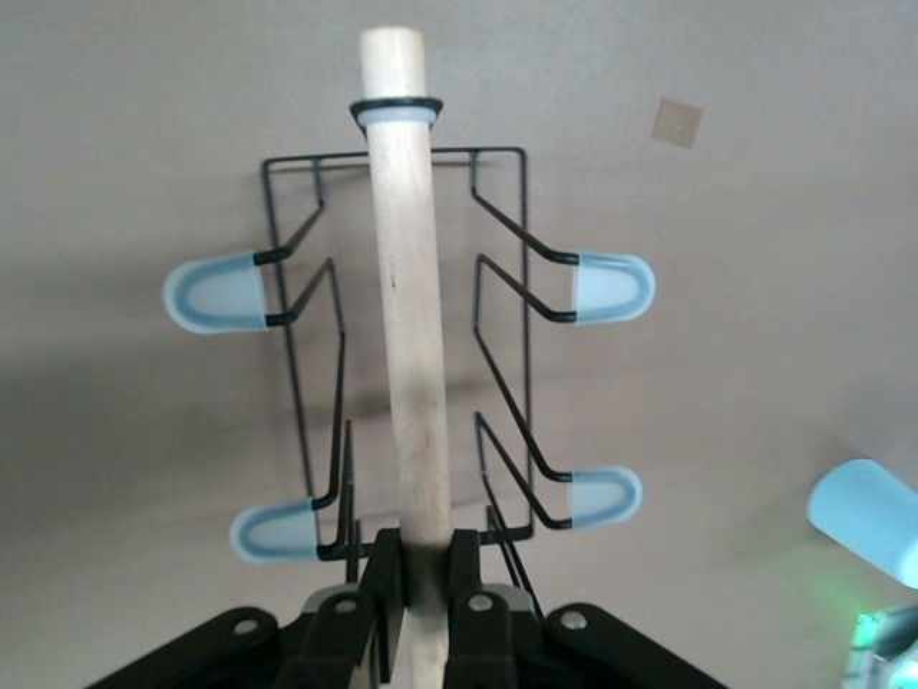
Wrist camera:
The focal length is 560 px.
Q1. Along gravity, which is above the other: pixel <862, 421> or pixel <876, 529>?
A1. pixel <876, 529>

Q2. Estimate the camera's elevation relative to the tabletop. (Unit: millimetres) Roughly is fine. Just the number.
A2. 334

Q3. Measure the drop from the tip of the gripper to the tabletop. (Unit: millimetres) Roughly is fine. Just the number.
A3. 203

